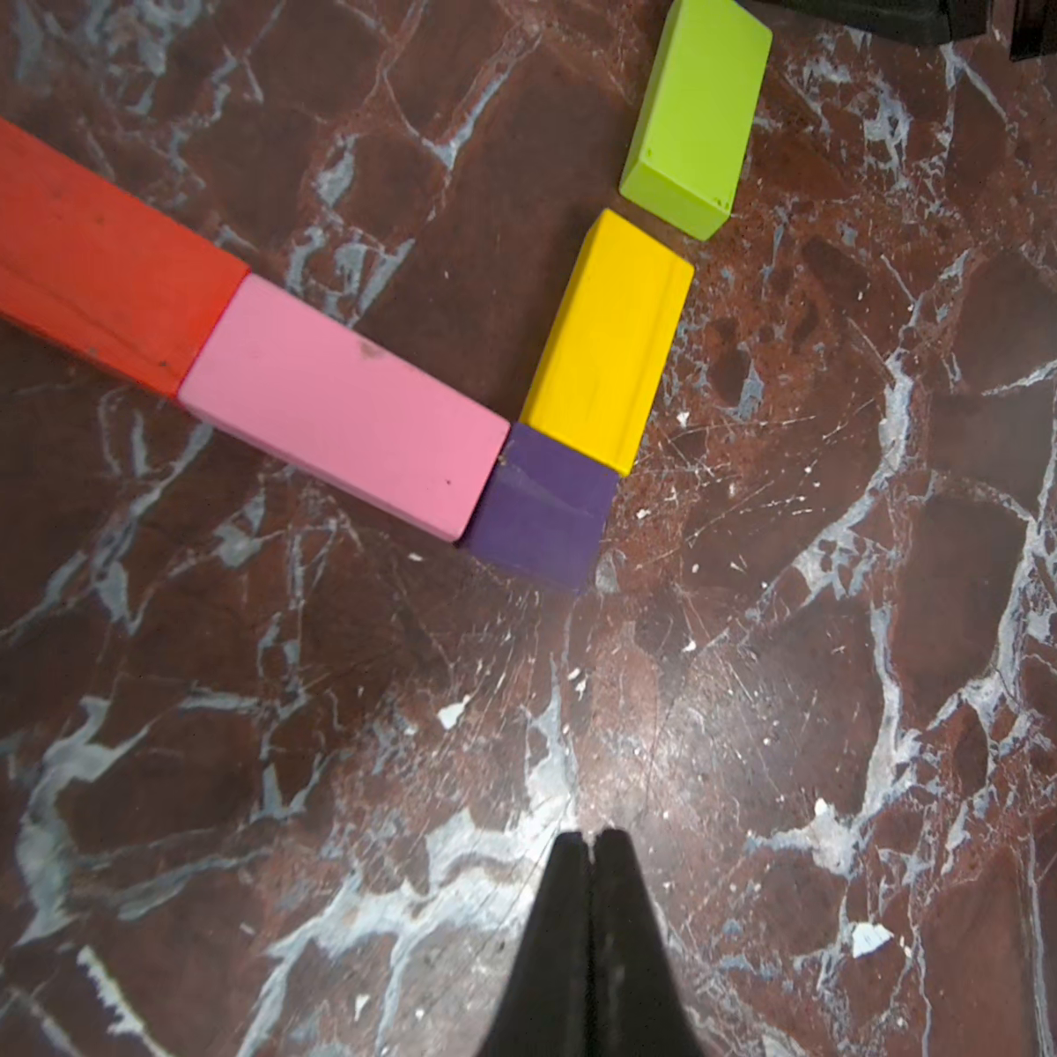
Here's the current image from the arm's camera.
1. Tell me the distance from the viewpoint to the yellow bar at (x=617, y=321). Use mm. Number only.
152
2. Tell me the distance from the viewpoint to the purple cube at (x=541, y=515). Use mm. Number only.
140
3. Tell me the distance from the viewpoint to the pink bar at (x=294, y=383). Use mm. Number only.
122
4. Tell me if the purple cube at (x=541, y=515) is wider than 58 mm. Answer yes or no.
no
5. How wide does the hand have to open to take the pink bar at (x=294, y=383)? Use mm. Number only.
29
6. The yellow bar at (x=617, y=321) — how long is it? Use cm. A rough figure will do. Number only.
6
